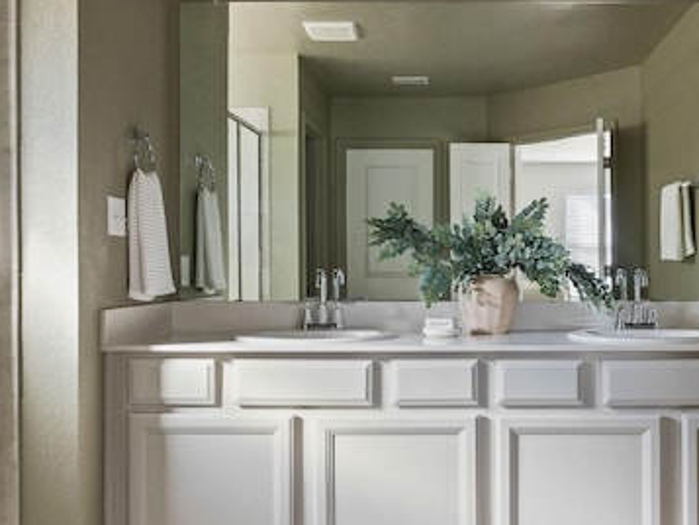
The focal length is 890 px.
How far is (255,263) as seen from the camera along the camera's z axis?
9.84ft

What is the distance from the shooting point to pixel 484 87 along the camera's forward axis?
116 inches

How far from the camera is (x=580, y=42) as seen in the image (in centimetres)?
288

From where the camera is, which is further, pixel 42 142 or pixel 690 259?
pixel 690 259

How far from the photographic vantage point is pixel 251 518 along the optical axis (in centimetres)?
244

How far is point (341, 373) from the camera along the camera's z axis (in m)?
2.42

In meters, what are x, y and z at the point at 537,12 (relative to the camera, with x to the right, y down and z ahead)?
(0.62, -0.82, 2.89)

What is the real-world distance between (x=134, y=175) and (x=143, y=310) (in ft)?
1.32

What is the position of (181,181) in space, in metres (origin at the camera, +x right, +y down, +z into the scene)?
(-0.55, -0.27, 2.99)

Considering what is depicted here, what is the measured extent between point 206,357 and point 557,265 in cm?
111

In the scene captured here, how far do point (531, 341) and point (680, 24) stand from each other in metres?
1.19

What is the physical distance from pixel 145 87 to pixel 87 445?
110cm

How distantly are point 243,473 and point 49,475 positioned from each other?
19.2 inches

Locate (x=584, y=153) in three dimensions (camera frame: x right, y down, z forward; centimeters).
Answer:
(78, -36, 289)

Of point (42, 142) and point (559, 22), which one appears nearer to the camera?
point (42, 142)

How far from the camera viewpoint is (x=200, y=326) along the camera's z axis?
9.84 ft

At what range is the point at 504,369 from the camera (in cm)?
238

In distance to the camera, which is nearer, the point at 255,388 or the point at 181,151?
the point at 255,388

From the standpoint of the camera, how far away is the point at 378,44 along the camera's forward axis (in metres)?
2.96

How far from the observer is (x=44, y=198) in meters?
2.34

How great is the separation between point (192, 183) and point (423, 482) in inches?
50.0
